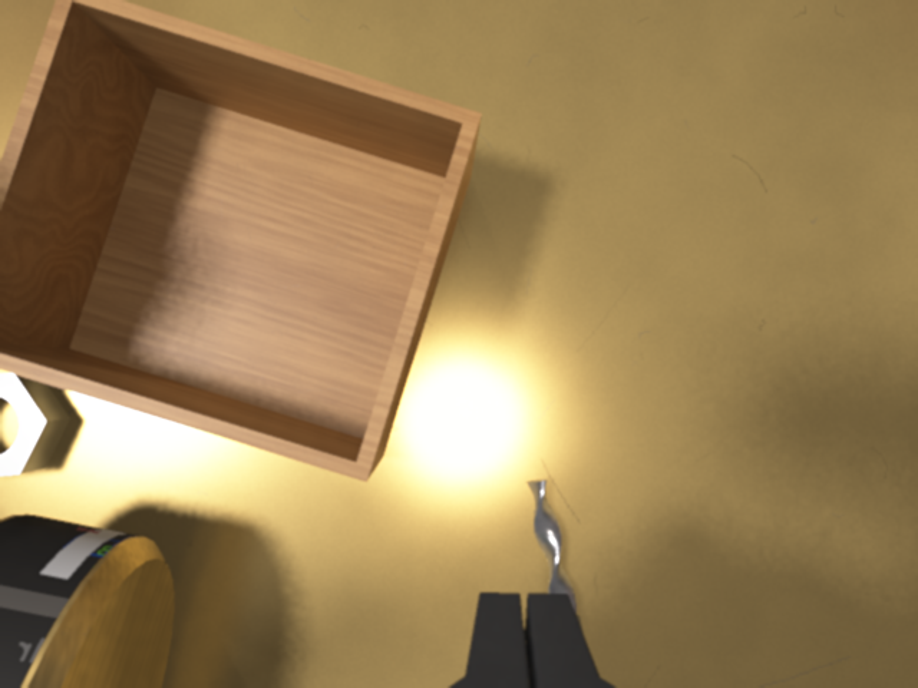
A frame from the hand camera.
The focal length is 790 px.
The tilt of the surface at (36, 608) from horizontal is 53°.
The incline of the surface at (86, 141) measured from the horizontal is 90°.
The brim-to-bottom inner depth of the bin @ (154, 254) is 5.0 cm.
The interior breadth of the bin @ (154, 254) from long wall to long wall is 7.5 cm.
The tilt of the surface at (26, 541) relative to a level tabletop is 77°.
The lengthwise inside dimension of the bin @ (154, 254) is 8.6 cm.
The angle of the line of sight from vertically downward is 3°.
